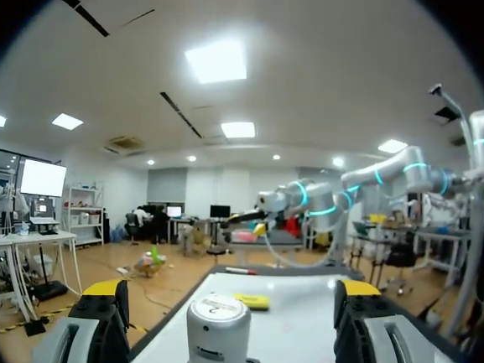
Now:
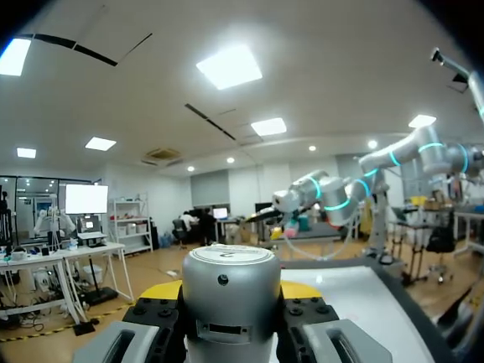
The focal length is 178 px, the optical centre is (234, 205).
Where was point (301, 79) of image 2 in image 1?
[283, 87]
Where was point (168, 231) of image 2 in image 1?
[120, 225]
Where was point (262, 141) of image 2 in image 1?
[227, 143]
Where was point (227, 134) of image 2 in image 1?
[195, 131]
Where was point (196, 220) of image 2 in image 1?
[149, 216]
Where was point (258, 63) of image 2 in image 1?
[246, 62]
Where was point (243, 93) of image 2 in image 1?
[222, 91]
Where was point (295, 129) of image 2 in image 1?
[263, 136]
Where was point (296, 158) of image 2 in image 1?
[258, 164]
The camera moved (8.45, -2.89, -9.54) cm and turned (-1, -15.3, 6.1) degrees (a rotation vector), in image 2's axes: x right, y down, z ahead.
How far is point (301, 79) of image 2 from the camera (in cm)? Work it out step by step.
In image 1: (283, 87)
Lens distortion: too large to triangulate
Depth ≈ 176.5 cm
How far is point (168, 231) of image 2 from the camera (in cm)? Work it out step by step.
In image 1: (120, 225)
Lens distortion: too large to triangulate
Depth ≈ 526.7 cm
